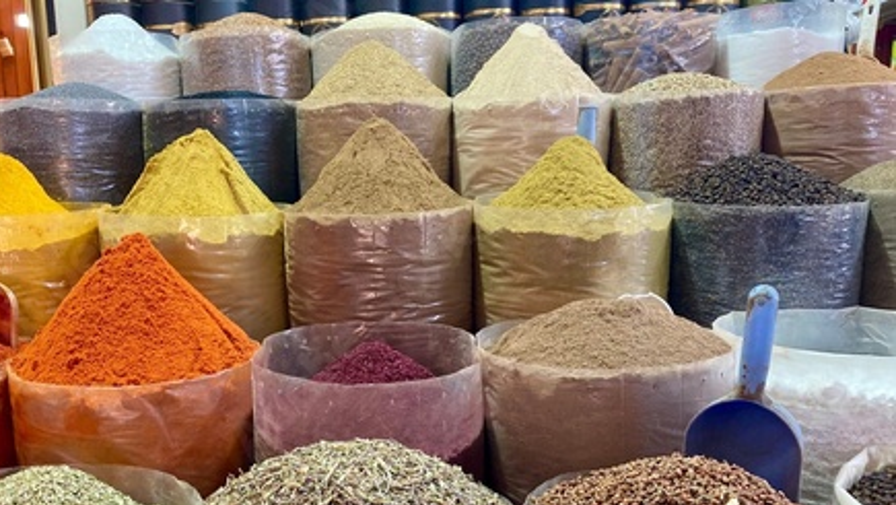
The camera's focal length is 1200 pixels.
At what distance from the camera does the transparent plastic bag at (586, 413) appear? A rough figure will do. Reply in plain English.
The transparent plastic bag at (586, 413) sits about 6 feet away.
11 feet: is the clear plastic sack at (139, 425) farther than that from the camera?
no
How far away does the plastic bag of spice at (371, 405) sit from the point where this was shot? A rough figure will do. Reply in plain English.
Somewhere near 6 feet.
How far does the camera sit from the spot at pixel (79, 435)? A rough figure will do. Reply in plain English.
Its depth is about 6 feet.
So is the spot at pixel (375, 170) further from the camera than 3.5 feet, would you say?
yes
I'm wondering how far the plastic bag of spice at (371, 405) is from the transparent plastic bag at (586, 413). A rough figure will do. Reply in plain English.
About 1 foot.
What's the distance to the spot at pixel (223, 359) from the camera position? A rough figure will do. Reply in plain English.
The spot at pixel (223, 359) sits about 7 feet away.
